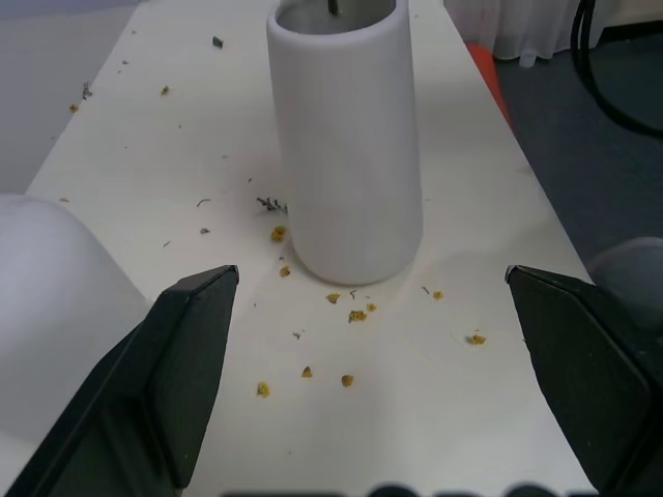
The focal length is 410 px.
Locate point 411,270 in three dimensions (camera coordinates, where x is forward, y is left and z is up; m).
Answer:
(0.239, -0.047, -0.011)

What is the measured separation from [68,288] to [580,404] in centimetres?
15.0

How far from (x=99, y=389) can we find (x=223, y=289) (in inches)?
1.49

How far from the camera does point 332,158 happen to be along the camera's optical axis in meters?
0.18

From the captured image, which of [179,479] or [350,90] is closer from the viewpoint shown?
[179,479]

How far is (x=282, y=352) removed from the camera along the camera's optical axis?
215 mm

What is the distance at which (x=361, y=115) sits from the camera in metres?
0.16

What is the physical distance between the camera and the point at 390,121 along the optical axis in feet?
0.56

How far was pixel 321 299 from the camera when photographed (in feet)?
0.77

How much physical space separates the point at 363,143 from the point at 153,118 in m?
0.27

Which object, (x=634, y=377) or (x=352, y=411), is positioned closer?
(x=634, y=377)

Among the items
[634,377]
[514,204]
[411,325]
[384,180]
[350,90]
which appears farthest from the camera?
[514,204]

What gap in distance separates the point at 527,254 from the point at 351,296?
10.7cm

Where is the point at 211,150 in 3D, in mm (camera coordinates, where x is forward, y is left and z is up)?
(328, 96, 82)

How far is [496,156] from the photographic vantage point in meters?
0.29

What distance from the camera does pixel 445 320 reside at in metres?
0.22

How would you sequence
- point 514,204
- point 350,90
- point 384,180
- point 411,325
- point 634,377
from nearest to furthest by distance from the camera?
point 634,377 < point 350,90 < point 384,180 < point 411,325 < point 514,204

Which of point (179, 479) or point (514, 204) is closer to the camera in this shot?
point (179, 479)

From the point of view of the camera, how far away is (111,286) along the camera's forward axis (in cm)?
15.8

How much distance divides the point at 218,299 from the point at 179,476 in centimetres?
3.6

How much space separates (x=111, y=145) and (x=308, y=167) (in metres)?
0.25

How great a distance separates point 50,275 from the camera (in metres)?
0.13

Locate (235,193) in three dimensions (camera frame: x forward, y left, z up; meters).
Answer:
(0.295, 0.069, 0.042)
